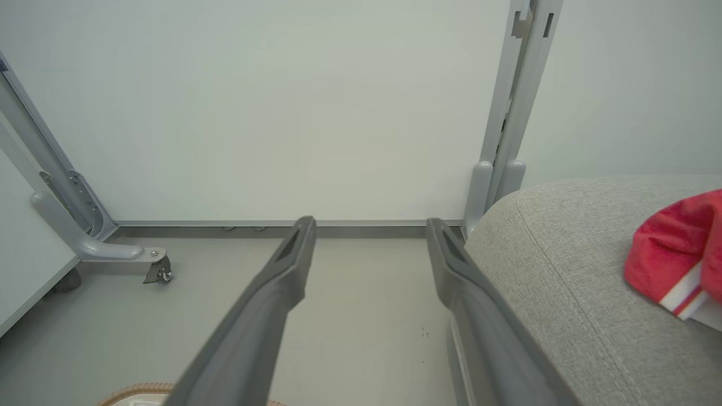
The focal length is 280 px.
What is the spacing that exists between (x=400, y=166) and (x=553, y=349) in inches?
17.05

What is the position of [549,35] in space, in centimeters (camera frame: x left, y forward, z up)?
(-31.0, 44.0, 27.3)

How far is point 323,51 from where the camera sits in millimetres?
471

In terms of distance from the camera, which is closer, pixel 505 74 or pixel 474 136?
pixel 505 74

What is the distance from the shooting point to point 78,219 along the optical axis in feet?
2.182

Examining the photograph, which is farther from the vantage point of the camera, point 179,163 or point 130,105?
point 179,163

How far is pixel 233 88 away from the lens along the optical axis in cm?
51.2

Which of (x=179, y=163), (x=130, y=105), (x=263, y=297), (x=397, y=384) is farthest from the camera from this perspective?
(x=179, y=163)

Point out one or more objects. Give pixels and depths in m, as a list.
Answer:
- grey seat (563, 270): 0.226 m
- white wall panel (282, 113): 0.536 m

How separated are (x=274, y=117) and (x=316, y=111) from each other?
8.5 cm

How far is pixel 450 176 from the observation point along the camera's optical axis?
23.48 inches

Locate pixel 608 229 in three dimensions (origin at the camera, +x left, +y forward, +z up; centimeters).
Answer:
(-21.8, 23.5, -2.4)

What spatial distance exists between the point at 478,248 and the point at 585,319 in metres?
0.147

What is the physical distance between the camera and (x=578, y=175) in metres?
0.578

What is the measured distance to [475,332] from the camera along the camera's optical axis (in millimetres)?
65

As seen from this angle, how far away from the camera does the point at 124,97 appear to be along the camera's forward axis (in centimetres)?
53.0

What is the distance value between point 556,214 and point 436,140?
31.4 centimetres

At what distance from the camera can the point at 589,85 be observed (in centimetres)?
47.5
